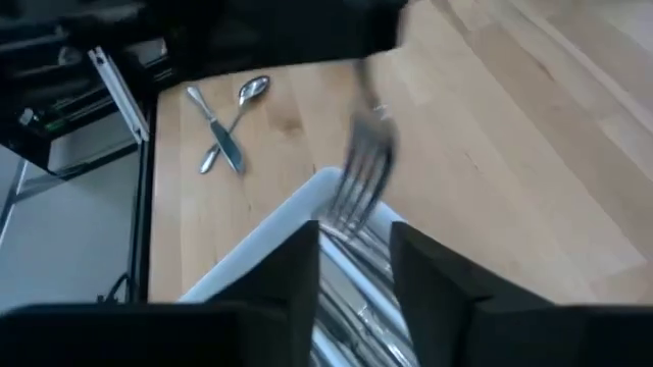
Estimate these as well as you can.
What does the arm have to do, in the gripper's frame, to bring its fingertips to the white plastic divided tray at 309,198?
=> Go 0.030m left, 0.080m down and 0.223m forward.
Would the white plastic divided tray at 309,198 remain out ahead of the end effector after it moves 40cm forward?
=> no
